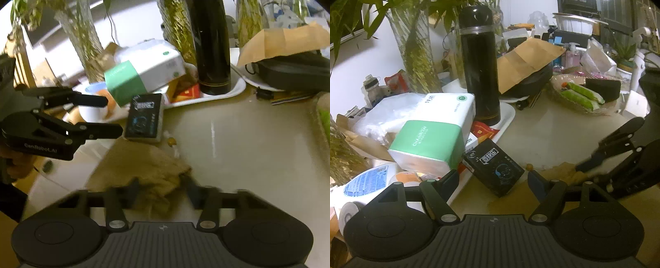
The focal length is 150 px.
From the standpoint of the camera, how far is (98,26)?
0.65m

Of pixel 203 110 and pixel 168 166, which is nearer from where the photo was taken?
pixel 168 166

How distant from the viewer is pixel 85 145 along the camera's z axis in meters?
0.25

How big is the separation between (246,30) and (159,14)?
55.9 cm

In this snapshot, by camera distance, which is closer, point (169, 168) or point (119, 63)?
point (169, 168)

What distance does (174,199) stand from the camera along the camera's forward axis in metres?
0.15

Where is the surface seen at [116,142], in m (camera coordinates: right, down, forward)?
(-0.068, -0.001, 0.222)

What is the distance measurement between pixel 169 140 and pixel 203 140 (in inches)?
1.76

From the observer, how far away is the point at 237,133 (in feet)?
0.62

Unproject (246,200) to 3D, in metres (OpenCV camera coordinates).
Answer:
(0.050, 0.034, 0.079)

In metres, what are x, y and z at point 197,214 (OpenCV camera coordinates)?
(0.033, 0.069, 0.136)

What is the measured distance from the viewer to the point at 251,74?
0.26 meters

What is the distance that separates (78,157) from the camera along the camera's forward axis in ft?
0.78

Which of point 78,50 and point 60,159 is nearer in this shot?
point 60,159

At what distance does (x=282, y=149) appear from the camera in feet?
0.50

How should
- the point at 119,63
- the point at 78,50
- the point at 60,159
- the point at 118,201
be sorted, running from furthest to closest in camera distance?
the point at 78,50 > the point at 119,63 > the point at 60,159 > the point at 118,201

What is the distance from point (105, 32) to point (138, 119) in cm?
83.6

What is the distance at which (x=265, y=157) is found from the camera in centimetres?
15.3

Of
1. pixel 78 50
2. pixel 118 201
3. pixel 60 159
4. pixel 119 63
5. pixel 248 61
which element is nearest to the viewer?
pixel 118 201

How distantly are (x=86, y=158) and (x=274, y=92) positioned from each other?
34.2 cm

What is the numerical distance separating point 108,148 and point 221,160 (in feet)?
0.54

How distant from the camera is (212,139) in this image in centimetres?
19.4

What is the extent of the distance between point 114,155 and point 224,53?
0.753ft
